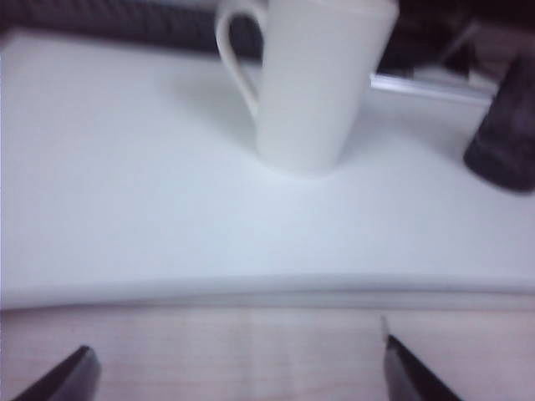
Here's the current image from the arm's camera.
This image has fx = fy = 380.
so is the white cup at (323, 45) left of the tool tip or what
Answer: No
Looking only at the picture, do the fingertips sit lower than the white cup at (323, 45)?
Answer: Yes
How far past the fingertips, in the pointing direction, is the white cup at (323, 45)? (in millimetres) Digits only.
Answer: 182
